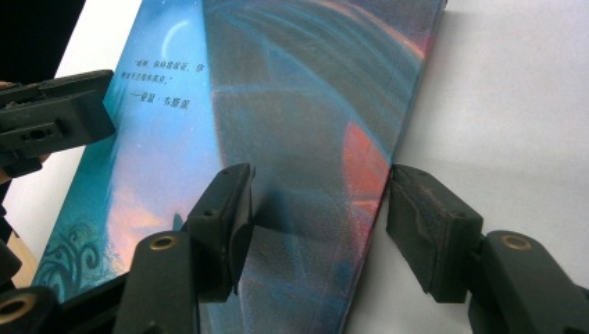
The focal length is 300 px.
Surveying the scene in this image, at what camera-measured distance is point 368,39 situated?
0.092m

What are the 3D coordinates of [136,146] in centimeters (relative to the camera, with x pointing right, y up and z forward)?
(-7.6, 1.1, 14.6)

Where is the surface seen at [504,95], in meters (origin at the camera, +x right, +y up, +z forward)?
(0.070, 0.024, 0.099)

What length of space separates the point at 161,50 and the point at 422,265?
14.9cm

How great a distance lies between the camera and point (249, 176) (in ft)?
0.300

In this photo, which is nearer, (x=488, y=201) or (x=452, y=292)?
(x=452, y=292)

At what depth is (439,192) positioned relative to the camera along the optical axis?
0.239 feet

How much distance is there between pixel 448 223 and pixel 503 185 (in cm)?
4.4

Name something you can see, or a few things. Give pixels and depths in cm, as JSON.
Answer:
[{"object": "cover", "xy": [278, 105], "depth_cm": 9.8}]

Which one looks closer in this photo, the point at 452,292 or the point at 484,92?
the point at 452,292

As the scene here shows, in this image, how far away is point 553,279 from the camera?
2.07 inches

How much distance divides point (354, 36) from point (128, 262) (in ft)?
0.384

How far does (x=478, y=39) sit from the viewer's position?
10.8 centimetres

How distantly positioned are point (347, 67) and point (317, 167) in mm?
32

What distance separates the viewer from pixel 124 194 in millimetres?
142

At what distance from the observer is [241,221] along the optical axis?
0.259ft

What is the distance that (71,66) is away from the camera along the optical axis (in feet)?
1.107

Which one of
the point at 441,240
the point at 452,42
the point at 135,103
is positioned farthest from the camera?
the point at 135,103
